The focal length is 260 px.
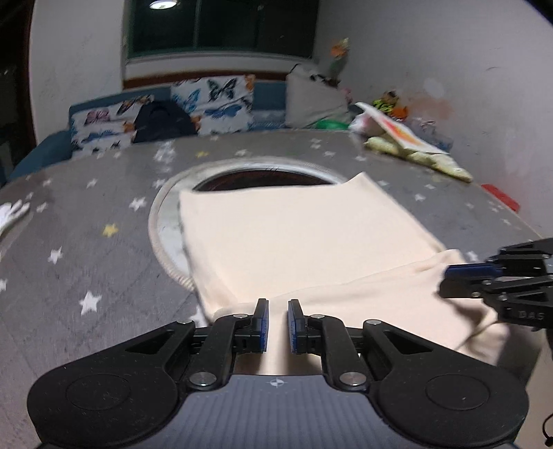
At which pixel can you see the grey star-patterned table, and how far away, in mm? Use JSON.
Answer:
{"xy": [86, 262], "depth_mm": 207}

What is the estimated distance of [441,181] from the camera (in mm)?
486

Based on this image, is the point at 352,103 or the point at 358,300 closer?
the point at 358,300

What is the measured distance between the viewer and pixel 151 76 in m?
1.57

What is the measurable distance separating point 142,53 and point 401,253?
270.2cm

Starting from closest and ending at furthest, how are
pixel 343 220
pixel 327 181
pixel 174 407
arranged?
pixel 174 407 → pixel 343 220 → pixel 327 181

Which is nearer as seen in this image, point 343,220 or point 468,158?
point 343,220

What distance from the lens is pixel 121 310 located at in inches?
6.87

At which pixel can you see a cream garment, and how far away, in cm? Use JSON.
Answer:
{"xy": [297, 238], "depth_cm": 26.5}

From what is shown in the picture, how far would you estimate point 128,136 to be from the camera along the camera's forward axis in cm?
131.5

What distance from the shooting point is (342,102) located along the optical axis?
6.493ft

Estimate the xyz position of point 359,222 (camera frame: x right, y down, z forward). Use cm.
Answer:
(9.9, -2.5, 30.1)

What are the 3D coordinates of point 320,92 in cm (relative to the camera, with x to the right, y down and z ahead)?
(35.2, -125.8, 186.9)

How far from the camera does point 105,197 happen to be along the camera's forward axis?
0.997 ft

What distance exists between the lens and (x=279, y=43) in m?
2.21

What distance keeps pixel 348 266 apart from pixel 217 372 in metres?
0.20

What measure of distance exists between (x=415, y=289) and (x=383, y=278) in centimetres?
3.2

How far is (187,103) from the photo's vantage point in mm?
1472

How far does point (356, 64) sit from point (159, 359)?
2.71 meters
